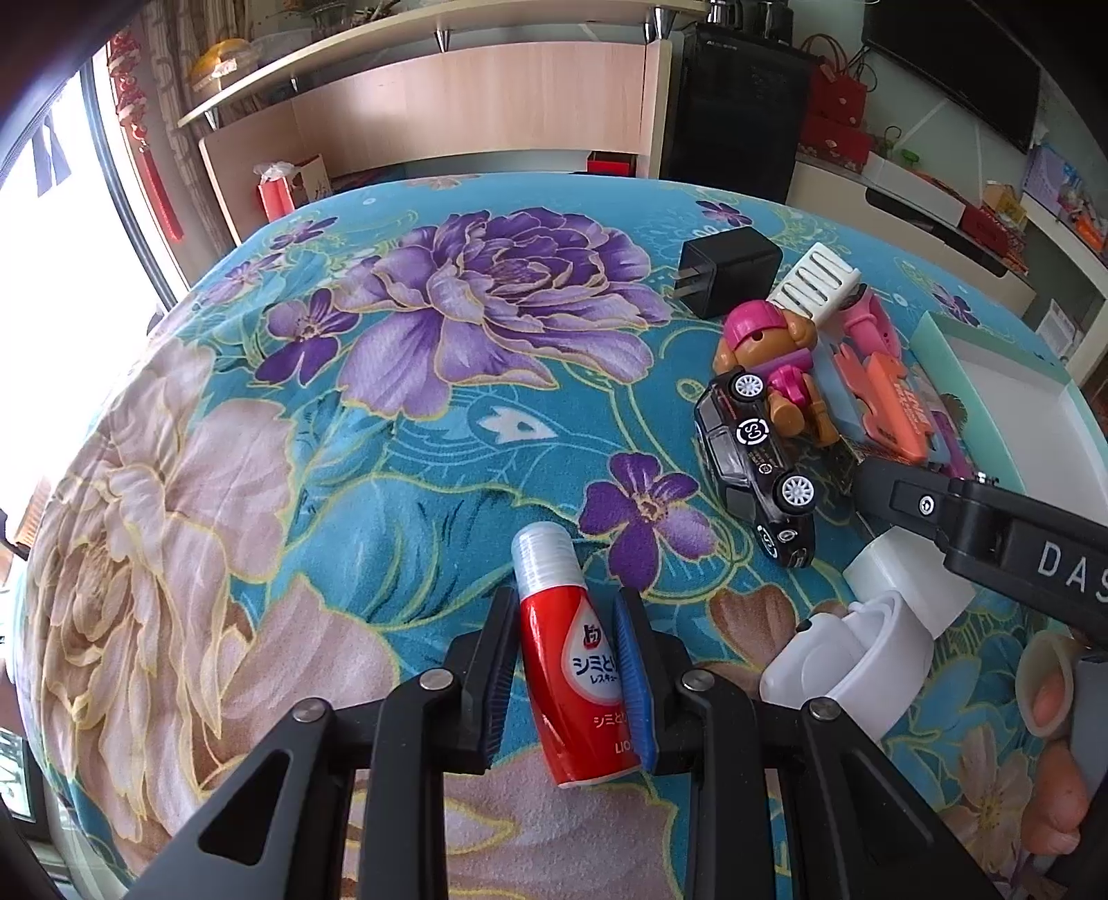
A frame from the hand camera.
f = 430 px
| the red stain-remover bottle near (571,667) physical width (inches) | 0.8 |
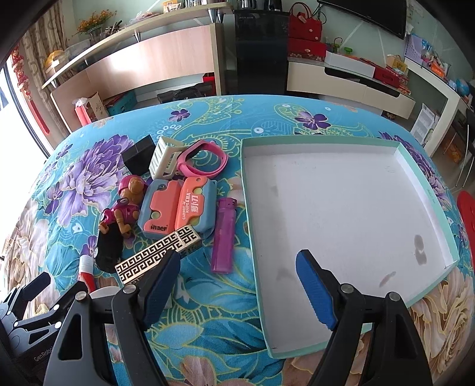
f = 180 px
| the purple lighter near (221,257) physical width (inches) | 0.8 |
